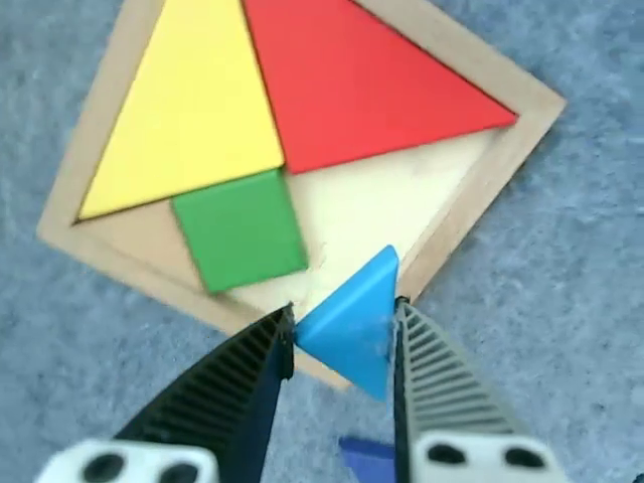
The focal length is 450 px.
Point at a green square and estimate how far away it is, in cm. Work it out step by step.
Position in the image: (243, 229)
Endpoints: (188, 247), (296, 217)
Span in pixels = √((296 - 188)² + (247 - 217)²) = 112 px
True span ≈ 3.6 cm
Depth = focal length × true span / span in pixels = 450 × 3.6 / 112 = 14.5 cm
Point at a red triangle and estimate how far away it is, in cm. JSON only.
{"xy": [362, 82], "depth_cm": 12.5}
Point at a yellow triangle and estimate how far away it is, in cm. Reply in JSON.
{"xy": [192, 112], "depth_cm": 12.9}
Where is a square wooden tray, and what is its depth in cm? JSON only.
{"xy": [387, 206], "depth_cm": 14.6}
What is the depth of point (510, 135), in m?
0.132
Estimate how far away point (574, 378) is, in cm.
17.8
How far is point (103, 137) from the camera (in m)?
0.132
